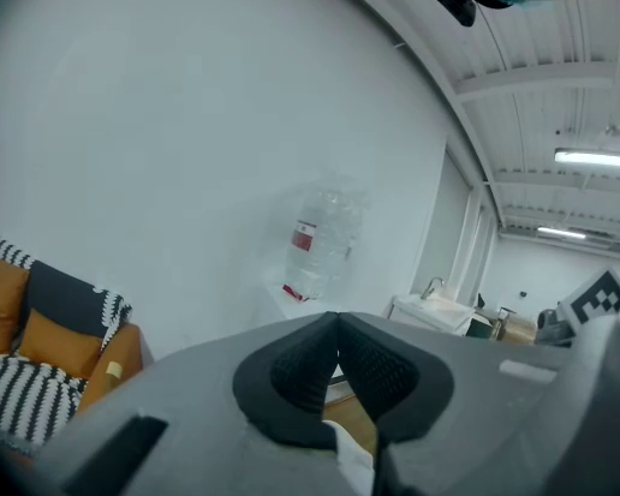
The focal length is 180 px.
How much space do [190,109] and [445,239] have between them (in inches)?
109.91

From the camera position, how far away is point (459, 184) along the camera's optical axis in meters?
2.073

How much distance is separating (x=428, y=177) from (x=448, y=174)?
967 millimetres

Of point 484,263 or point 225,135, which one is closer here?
point 225,135

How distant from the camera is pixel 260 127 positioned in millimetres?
672

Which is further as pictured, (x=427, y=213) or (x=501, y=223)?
(x=501, y=223)

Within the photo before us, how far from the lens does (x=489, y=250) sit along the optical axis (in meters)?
3.464

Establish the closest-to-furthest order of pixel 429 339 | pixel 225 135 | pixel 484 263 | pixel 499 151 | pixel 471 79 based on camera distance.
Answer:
1. pixel 429 339
2. pixel 225 135
3. pixel 471 79
4. pixel 499 151
5. pixel 484 263

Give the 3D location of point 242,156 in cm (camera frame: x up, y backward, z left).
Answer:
(36.5, -67.7, 28.7)

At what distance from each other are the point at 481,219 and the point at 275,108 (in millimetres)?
4636

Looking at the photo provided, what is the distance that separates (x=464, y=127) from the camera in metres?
1.383

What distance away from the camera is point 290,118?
2.332 ft

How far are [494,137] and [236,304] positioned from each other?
3.360 meters

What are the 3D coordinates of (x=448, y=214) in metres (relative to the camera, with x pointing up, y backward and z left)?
(0.419, -1.987, -1.858)

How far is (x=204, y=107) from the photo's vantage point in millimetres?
557

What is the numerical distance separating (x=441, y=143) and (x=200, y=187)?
2039mm

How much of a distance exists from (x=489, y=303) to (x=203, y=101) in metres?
6.492

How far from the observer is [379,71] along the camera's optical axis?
32.59 inches

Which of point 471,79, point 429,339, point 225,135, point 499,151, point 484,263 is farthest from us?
point 484,263

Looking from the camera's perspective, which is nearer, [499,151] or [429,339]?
[429,339]

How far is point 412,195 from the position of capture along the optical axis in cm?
123.4

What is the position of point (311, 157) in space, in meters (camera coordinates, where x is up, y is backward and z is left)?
(0.430, -0.806, 0.000)

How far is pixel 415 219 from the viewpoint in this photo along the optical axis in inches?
51.80
